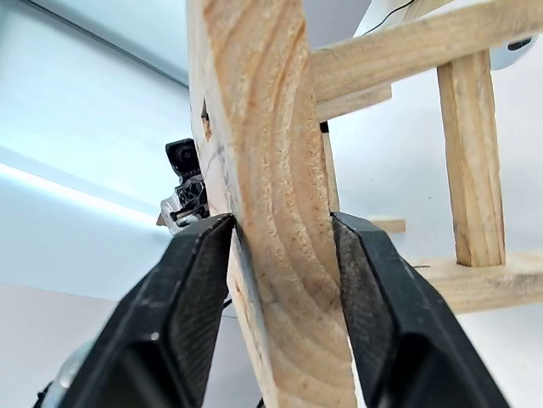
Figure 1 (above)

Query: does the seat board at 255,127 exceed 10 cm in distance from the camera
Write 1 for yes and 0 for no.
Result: 0
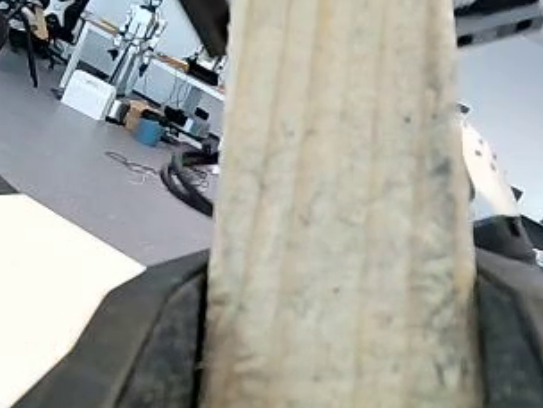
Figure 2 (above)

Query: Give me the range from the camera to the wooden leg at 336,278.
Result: Approximately 8.0 cm.
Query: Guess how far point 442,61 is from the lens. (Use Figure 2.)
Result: Approximately 9.0 cm.
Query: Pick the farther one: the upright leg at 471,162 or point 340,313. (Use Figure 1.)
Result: The upright leg at 471,162.
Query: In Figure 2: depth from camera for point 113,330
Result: Approximately 6.9 cm.
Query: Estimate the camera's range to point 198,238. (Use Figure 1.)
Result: Approximately 7.6 cm.
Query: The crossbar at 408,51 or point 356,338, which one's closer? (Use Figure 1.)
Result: Point 356,338.
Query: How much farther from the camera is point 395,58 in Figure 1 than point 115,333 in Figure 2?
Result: 2.8 cm.
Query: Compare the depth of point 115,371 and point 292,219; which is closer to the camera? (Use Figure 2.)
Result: Point 115,371.
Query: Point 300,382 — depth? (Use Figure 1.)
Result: Approximately 9.3 cm.
